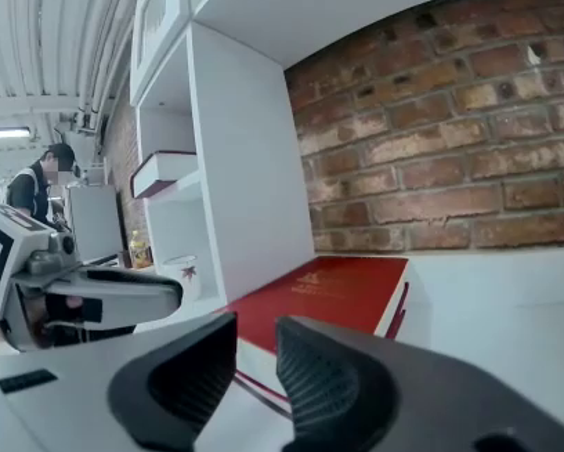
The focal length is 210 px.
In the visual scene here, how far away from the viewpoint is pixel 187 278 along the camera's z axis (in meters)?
0.405

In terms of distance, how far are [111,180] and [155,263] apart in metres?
2.805

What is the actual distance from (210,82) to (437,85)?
390 millimetres

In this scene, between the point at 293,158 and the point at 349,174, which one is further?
the point at 349,174

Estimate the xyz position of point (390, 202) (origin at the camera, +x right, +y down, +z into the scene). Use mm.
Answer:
(215, -45, 392)

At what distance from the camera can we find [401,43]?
0.987 feet

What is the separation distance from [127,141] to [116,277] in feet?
6.508

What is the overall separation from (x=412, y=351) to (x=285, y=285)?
0.770 ft

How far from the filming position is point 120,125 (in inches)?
65.50

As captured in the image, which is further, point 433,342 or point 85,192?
point 85,192

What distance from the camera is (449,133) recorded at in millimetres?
300

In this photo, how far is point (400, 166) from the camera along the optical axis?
0.368 metres

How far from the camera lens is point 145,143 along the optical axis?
1.319 ft

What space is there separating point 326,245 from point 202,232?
0.308 metres

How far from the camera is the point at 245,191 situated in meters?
0.286

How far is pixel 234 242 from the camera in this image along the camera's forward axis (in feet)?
0.876

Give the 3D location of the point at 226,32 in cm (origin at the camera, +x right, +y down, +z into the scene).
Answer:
(-8.7, -32.4, 26.1)

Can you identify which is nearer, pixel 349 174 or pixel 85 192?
pixel 349 174

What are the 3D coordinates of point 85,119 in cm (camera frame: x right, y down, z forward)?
(-255.1, -138.6, 184.6)

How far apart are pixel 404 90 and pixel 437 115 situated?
0.257 feet

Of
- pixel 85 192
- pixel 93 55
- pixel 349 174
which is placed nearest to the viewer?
pixel 349 174

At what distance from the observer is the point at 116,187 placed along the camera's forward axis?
206.0 centimetres

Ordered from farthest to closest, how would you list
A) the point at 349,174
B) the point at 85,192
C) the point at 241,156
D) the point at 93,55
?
the point at 85,192 > the point at 93,55 > the point at 349,174 > the point at 241,156
